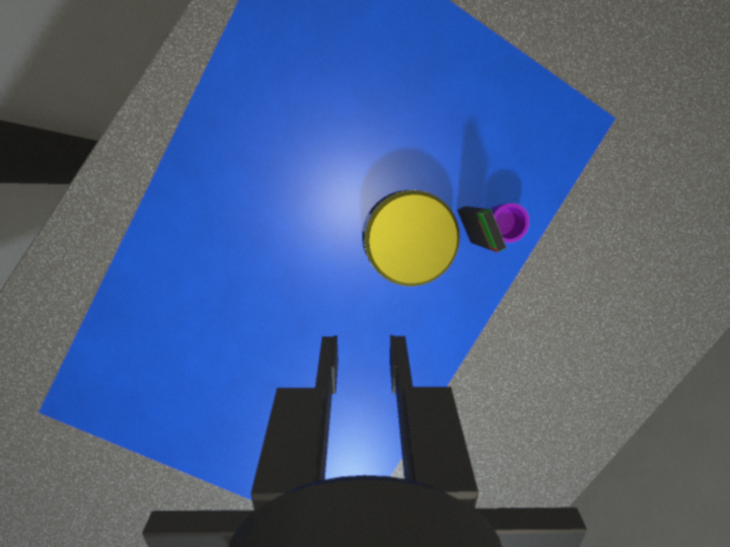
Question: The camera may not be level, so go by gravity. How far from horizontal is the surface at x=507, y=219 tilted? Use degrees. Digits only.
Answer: 1

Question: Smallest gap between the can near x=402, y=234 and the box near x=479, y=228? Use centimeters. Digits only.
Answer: 1

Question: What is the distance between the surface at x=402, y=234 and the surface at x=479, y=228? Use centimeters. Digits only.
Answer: 7

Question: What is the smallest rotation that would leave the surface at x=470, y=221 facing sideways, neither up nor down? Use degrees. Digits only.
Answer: 0

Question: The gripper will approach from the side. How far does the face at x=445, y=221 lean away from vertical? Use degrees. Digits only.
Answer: 90

